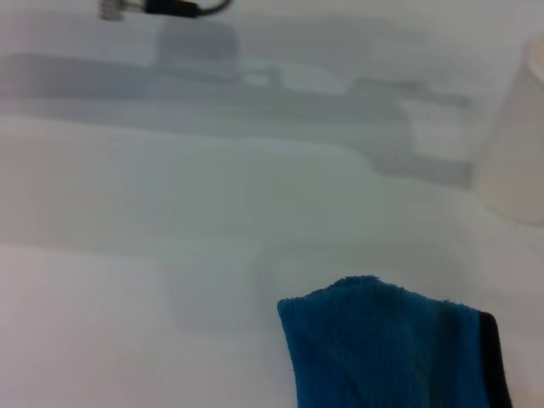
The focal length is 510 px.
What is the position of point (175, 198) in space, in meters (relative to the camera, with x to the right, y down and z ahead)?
(-0.055, -0.004, 0.277)

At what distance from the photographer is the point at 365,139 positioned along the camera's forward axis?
308 mm

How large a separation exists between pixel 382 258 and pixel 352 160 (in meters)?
0.066

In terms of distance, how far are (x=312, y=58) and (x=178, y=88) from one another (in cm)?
9.2

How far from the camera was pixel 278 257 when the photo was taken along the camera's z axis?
0.836ft

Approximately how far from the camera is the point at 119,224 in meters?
0.265

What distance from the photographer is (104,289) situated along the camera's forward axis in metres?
0.245

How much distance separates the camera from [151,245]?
0.843 feet

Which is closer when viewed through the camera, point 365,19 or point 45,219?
point 45,219

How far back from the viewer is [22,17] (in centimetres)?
35.8

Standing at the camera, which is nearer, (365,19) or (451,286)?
(451,286)

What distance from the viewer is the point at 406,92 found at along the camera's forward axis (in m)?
0.339

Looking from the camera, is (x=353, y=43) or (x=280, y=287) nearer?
(x=280, y=287)

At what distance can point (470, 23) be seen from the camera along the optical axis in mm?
399

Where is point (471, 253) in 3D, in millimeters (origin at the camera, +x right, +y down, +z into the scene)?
(100, 25, 267)

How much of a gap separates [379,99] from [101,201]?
0.595 ft

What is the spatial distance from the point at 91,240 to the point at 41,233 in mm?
25
